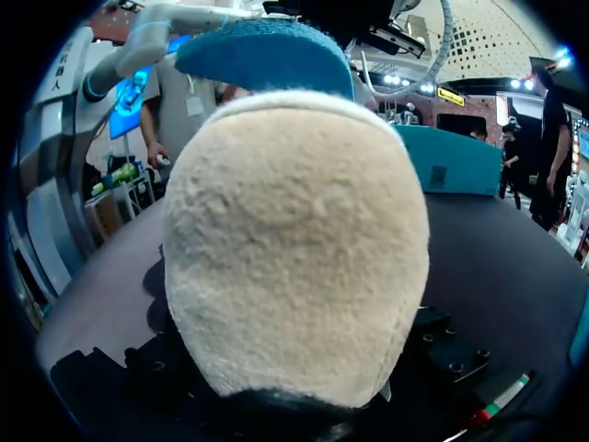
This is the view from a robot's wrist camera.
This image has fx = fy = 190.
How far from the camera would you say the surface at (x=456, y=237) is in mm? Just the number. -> 204
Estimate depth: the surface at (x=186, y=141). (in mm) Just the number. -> 669
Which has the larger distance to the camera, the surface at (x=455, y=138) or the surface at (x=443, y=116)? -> surface at (x=443, y=116)
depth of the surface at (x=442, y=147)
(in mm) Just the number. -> 304
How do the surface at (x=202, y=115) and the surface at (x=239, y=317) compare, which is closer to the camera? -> surface at (x=239, y=317)
